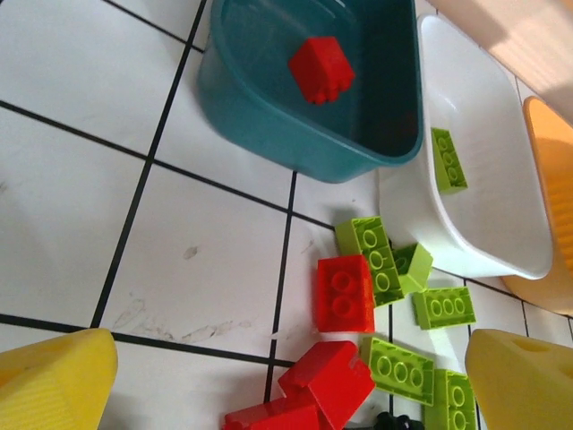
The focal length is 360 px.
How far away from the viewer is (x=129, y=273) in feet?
0.61

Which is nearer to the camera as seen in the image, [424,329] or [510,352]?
[510,352]

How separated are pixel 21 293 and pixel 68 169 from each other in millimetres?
65

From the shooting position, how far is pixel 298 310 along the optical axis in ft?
0.76

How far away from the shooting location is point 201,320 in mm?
198

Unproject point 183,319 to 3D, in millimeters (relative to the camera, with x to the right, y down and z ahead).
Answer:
(-55, 56, 193)

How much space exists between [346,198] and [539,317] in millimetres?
283

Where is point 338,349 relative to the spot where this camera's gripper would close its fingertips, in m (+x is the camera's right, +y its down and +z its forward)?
(0.030, 0.042, 0.109)

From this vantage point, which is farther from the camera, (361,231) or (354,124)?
(354,124)

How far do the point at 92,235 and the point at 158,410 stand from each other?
94mm

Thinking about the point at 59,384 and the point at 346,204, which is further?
the point at 346,204

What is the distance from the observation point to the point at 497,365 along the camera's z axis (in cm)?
8.1

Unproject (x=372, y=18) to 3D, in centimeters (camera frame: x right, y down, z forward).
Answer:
(8.7, -19.9, 35.2)

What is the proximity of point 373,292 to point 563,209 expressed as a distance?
37.5 cm

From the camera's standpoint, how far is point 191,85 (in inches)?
9.58

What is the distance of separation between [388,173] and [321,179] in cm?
6.6

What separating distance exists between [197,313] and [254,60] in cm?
19.7

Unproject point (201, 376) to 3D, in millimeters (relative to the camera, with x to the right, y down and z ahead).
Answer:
(-44, 85, 188)

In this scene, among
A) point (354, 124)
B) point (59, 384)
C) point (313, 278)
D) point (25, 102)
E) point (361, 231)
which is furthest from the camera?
point (354, 124)

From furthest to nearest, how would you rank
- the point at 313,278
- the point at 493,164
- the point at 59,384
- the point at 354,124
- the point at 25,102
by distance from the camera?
the point at 493,164 → the point at 354,124 → the point at 313,278 → the point at 25,102 → the point at 59,384

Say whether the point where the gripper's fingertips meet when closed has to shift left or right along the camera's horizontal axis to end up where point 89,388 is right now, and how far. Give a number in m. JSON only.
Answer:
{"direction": "left", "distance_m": 0.047}

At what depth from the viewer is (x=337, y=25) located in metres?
0.35

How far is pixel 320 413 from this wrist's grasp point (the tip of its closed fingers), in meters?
0.12

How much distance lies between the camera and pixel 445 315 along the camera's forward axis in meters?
0.29

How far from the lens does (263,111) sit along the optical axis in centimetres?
19.4

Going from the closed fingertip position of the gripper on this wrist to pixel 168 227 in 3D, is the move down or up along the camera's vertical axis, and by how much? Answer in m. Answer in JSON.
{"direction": "up", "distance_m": 0.028}

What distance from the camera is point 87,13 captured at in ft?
0.72
